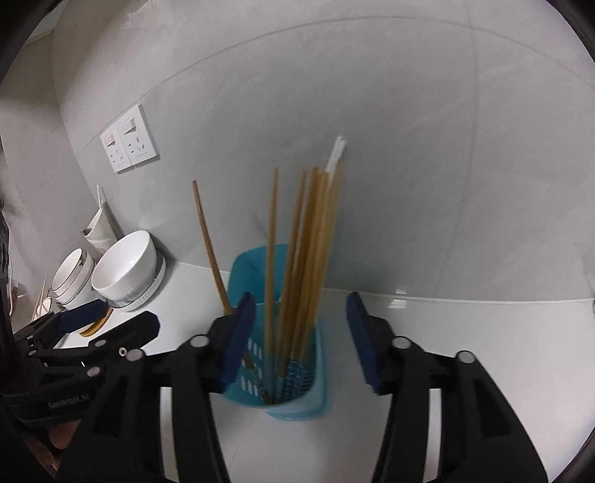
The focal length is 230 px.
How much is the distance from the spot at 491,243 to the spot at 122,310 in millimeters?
614 millimetres
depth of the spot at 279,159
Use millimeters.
225 millimetres
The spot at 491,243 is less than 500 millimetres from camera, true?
yes
